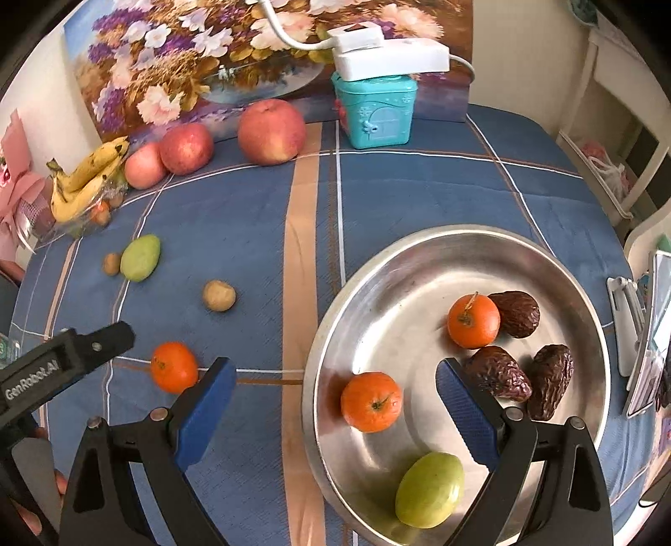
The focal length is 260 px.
Query: From the camera's point of view, which is nearer: the green fruit near [430, 489] or the steel bowl near [420, 248]?
Result: The green fruit
Query: Less than 88 mm between the lens and the loose orange near [174, 366]?
Result: No
Query: Is the spot at [139, 248] less than 500 mm out from the lens?
Result: Yes
